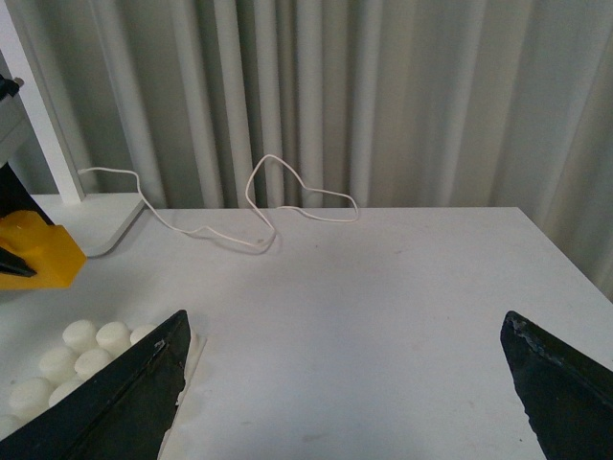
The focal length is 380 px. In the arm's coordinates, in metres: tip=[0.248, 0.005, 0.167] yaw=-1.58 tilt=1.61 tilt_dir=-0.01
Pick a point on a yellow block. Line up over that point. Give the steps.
Yellow block: at (45, 246)
Spot straight below the gripper: below the image
Error right in the image: about -0.178 m
Error up in the image: about 0.131 m
Image right, in the arm's axes = (cos(yaw), sin(yaw)) = (cos(-1.58), sin(-1.58)) = (-0.009, -1.000)
Image up, in the arm's axes = (-sin(yaw), cos(yaw)) = (1.000, -0.009)
Move = error right * image right + error up * image up = -0.178 * (-0.009, -1.000) + 0.131 * (1.000, -0.009) = (0.133, 0.177) m
Target = tip + move = (0.248, 0.005) + (0.133, 0.177) = (0.381, 0.182) m
Length of the move = sqrt(0.133^2 + 0.177^2) = 0.221 m
Already lined up (within 0.02 m)? 0.221 >= 0.02, so no
